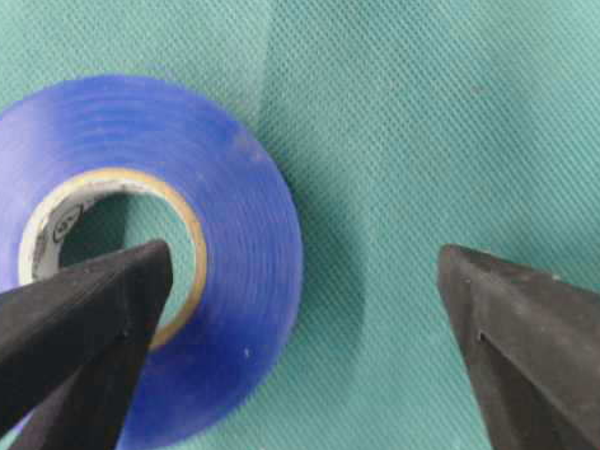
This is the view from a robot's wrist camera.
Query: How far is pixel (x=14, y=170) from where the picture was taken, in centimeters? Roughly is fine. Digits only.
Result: 15
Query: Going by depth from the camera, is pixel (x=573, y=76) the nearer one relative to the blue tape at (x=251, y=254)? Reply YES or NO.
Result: NO
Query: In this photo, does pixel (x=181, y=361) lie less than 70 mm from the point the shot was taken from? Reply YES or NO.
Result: NO
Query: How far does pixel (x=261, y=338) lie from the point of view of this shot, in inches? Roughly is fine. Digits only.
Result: 6
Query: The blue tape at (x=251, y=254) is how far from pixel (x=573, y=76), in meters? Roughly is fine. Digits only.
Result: 0.08
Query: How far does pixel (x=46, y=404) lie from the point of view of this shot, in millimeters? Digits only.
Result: 126
